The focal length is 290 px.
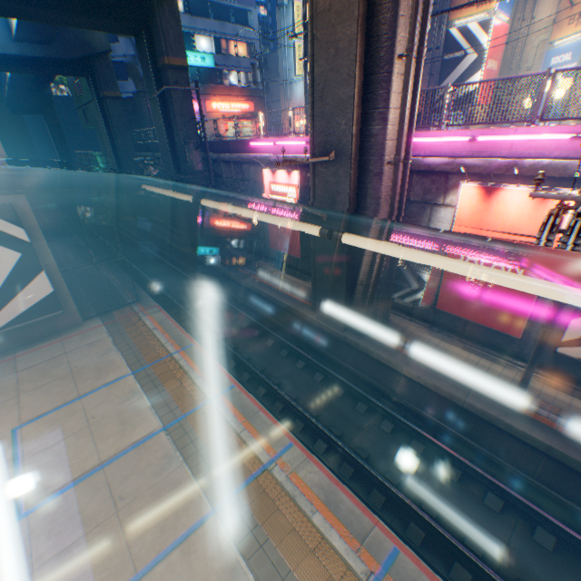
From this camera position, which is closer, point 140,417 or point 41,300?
point 140,417

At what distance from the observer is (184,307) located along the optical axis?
16.4m

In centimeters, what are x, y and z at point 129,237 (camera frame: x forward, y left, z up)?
(2877, 1596, 526)

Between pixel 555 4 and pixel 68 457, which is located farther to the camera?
pixel 555 4

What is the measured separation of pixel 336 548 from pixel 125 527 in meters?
4.40

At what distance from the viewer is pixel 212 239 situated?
21.0m

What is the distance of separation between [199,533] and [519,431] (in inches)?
327

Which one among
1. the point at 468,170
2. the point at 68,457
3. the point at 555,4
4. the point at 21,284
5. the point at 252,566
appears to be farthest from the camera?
the point at 555,4

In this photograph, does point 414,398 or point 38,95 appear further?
point 38,95

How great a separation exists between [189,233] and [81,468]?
15862mm

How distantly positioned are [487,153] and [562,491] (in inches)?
358

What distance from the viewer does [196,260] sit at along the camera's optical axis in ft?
68.8

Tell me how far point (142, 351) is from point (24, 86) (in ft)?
148

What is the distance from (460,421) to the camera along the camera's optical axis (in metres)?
8.89

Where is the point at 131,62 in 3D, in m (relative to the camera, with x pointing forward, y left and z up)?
(28.94, 15.87, 22.74)

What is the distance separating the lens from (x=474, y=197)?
8.50 metres

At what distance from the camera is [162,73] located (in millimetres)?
16109

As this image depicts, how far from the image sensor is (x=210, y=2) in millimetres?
31797

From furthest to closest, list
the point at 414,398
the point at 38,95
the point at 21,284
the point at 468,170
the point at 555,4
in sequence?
the point at 38,95
the point at 555,4
the point at 21,284
the point at 414,398
the point at 468,170

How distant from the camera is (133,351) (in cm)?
1136

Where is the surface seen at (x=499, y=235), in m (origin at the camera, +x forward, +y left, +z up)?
(8.36, -6.02, 1.58)

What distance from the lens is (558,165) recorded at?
7.30 m

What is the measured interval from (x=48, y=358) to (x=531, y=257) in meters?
14.6
